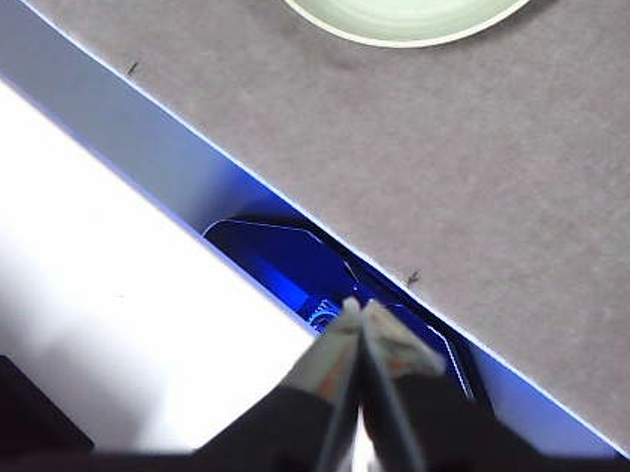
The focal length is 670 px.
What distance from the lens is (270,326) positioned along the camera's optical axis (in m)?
0.385

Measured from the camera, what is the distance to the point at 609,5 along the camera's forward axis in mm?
355

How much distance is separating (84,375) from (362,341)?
1.102 feet

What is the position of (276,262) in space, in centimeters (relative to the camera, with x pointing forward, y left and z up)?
(103.8, 5.8, -4.0)

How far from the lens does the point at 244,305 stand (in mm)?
391

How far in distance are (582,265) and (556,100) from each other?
91 millimetres

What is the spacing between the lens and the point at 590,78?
1.163 ft

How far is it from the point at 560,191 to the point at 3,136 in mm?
345

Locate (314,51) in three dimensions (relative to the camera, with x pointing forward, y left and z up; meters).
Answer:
(0.398, 0.001, 0.111)

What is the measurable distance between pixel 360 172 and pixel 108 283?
0.164 metres

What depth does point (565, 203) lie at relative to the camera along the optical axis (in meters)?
0.353

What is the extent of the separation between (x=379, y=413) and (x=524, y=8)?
32.6cm

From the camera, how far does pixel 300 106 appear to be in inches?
15.64

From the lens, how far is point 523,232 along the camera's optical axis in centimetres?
35.7

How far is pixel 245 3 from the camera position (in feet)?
1.353

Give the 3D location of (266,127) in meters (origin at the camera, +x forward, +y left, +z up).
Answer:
(0.401, 0.029, 0.065)

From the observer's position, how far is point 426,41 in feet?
1.178

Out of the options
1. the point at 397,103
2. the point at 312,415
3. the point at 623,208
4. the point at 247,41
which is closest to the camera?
the point at 312,415

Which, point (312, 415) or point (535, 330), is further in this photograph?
point (535, 330)

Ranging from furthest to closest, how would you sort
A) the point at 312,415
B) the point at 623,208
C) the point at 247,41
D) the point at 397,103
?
the point at 247,41 → the point at 397,103 → the point at 623,208 → the point at 312,415

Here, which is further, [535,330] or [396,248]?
[396,248]

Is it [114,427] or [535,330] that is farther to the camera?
[114,427]

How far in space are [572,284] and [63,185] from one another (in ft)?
1.007
